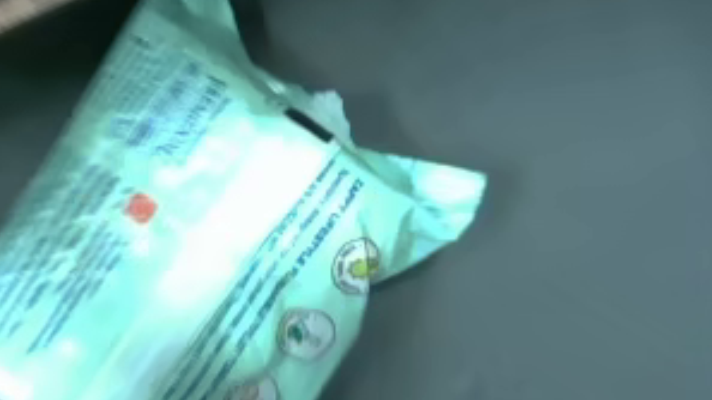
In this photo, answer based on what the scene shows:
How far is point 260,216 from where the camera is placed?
0.498 ft

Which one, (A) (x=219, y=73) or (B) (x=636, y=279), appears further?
(B) (x=636, y=279)

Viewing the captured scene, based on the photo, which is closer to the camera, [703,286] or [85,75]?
[85,75]

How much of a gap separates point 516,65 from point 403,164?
1.69 inches

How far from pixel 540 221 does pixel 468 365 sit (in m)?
0.04

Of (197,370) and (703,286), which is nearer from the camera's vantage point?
(197,370)

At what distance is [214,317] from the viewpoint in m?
0.15

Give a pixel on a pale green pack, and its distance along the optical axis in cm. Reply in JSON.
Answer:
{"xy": [176, 291], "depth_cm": 15.1}

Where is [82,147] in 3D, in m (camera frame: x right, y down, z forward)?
(-0.055, -0.011, 0.150)

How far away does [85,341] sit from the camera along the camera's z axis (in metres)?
0.15

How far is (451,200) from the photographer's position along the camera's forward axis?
0.16 metres

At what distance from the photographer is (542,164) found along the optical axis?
0.623ft

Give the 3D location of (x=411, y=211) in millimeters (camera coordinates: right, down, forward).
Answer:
(10, 3, 159)

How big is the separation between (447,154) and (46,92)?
3.69 inches

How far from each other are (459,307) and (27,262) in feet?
0.32

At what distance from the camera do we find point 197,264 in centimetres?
15.1

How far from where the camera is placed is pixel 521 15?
7.45 inches

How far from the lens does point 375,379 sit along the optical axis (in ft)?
0.60
